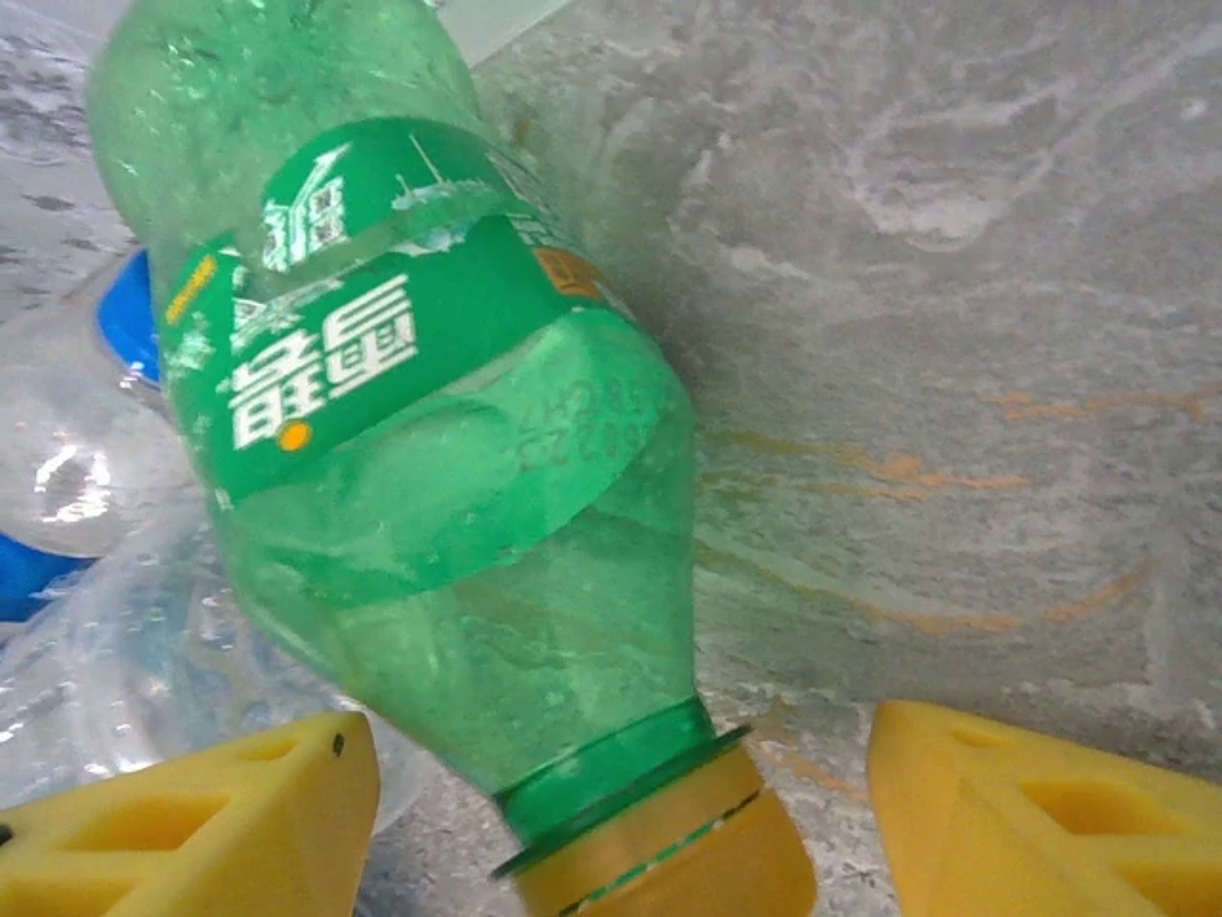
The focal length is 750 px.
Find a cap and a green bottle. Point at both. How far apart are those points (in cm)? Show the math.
Cap: pixel (659, 872), depth ≈ 6.9 cm
Green bottle: pixel (440, 421), depth ≈ 7.0 cm
Gap across the image ≈ 4.7 cm
Depth gap = 7.0 - 6.9 = 0.1 cm
Straight-line distance = sqrt(gap across the image^2 + depth gap^2) = sqrt(4.7^2 + 0.1^2) = 4.7 cm
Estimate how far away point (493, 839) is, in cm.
13.8
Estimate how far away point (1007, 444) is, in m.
0.091
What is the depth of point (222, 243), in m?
0.081
